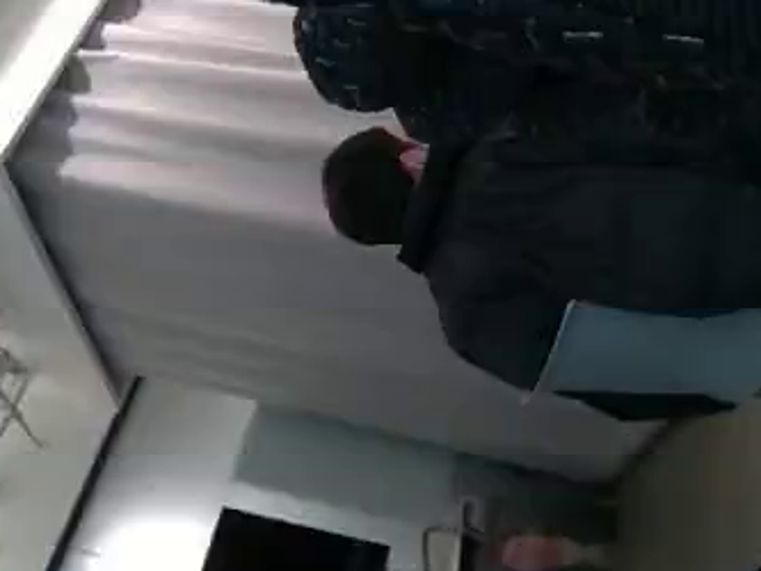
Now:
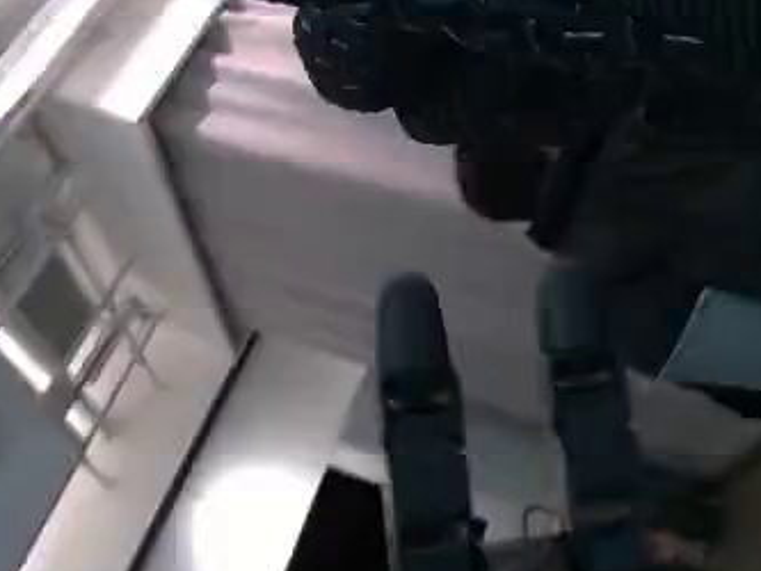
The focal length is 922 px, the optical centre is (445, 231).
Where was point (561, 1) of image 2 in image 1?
on the gripper
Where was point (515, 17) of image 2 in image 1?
on the gripper
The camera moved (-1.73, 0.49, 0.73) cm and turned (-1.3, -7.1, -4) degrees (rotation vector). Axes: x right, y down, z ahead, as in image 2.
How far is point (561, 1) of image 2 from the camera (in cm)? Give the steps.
Match in image 1: it moves with the camera, so can't triangulate
Depth ~ 7.0 cm
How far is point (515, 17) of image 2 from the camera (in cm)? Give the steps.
Match in image 1: it moves with the camera, so can't triangulate
Depth ~ 7.3 cm
